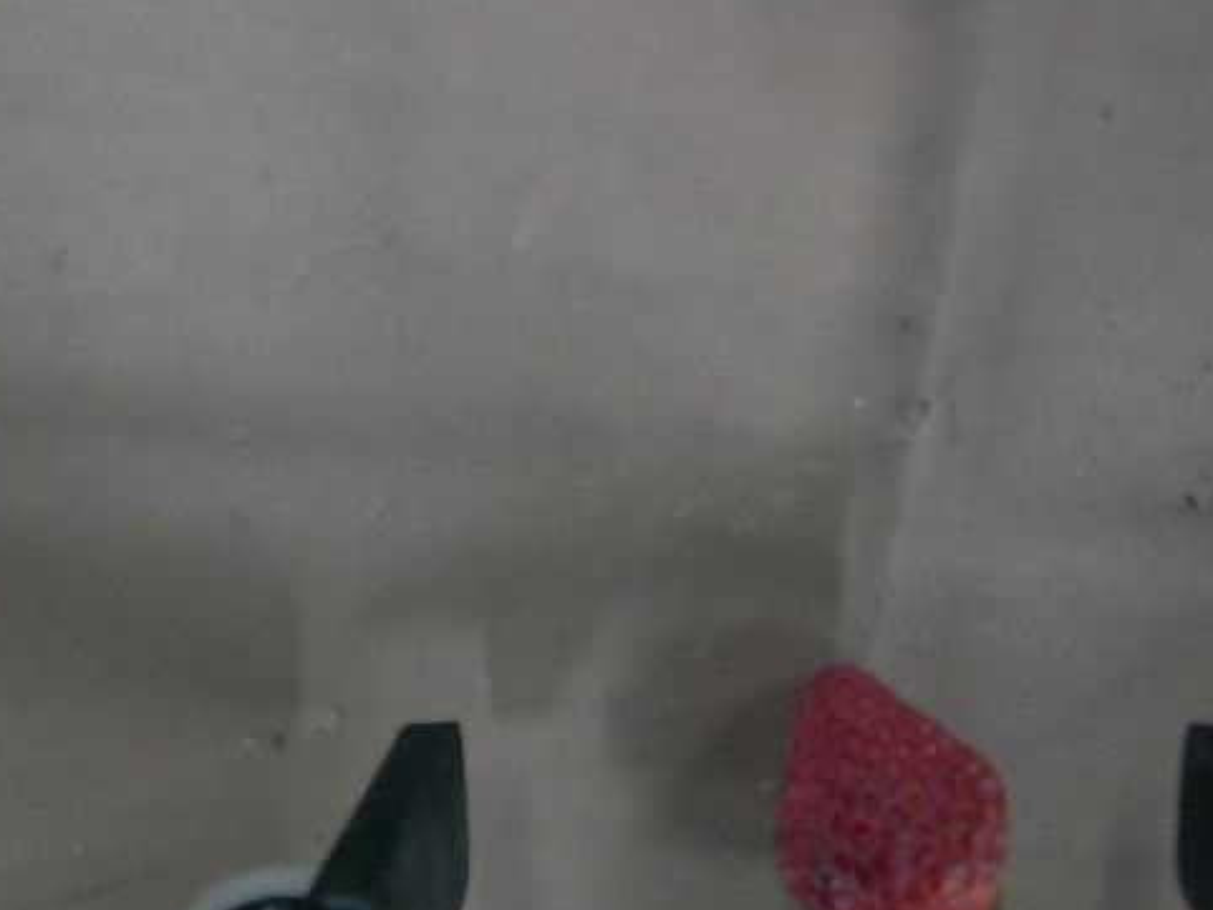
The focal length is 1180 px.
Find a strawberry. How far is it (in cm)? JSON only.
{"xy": [891, 810], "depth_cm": 14.8}
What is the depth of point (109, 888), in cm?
15.8
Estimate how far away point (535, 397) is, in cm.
15.4
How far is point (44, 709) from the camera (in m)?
0.152
